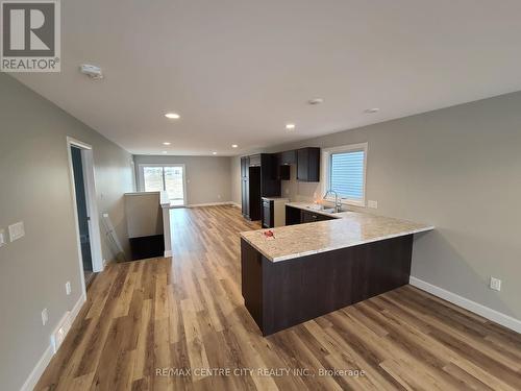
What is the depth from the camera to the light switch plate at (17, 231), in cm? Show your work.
Edges: (23, 222), (10, 242)
True span across the view ≈ 17.0 cm
Apparent span = √((23 − 10)² + (242 − 222)²) = 24 px
Focal length ≈ 210 px
Distance = focal length × true span / apparent span = 210 × 17.0 / 24 = 148.8 cm
